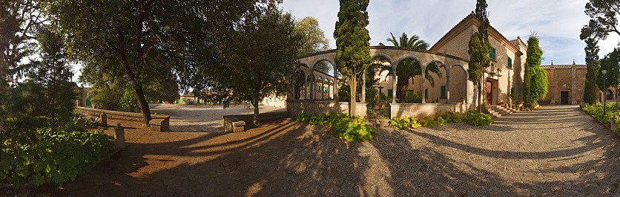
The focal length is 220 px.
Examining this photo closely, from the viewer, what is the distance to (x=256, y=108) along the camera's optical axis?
11068 millimetres

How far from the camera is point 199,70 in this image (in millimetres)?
9216

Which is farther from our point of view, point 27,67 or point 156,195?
point 27,67

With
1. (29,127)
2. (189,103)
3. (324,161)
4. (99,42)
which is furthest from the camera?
(189,103)

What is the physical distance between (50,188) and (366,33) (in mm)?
11506

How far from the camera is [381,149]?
7.45 meters

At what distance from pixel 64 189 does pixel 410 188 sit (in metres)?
6.99

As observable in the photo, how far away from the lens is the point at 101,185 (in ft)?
15.0

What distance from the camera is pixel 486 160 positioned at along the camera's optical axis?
21.2ft

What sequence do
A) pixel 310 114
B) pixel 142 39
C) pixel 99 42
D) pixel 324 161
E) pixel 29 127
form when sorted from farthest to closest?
pixel 310 114, pixel 142 39, pixel 99 42, pixel 324 161, pixel 29 127

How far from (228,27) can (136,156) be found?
204 inches

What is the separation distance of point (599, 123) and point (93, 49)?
23.1m

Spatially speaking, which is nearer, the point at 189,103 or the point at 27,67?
the point at 27,67

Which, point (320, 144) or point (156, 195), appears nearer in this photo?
point (156, 195)

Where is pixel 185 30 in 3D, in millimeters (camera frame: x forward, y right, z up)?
(9114, -5041, 2770)

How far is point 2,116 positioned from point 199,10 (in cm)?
546

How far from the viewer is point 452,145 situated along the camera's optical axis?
7.99 m

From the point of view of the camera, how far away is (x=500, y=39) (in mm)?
20157

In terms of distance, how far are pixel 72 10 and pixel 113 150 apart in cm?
425

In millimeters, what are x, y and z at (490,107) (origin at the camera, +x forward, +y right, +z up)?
(17246, 14010, -693)

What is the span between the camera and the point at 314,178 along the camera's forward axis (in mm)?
5584

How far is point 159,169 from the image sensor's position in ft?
18.1

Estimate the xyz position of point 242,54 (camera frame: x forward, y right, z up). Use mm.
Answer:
(9006, -2723, 1757)
